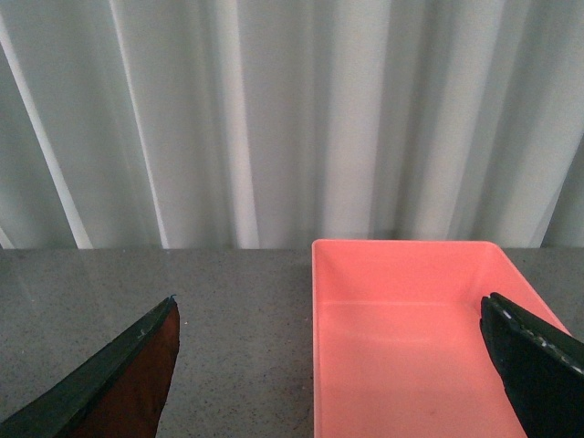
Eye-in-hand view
camera to the spot at <279, 143> distance pls
[centimeters] No need to be exact. Number only. Answer: 59
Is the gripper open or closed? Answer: It's open.
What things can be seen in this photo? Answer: A pinkish-red bin, a grey curtain, a dark surface and two gripper fingers.
Tell me the distance from the camera to the spot at <233, 343>. [centimeters] No need to be exact. Number only. Answer: 48
Looking at this photo, what's the depth of the spot at <104, 207> in centimeters? No need to be exact. Number only. Answer: 66
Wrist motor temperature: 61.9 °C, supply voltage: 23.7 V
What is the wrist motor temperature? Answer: 61.9 °C
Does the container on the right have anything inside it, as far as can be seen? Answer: No, the part of it that can be seen is empty.
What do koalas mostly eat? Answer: Koalas mostly eat eucalyptus leaves.
what is distance of the bin at <411, 338> to the camera
[centimeters] No need to be exact. Number only. Answer: 47
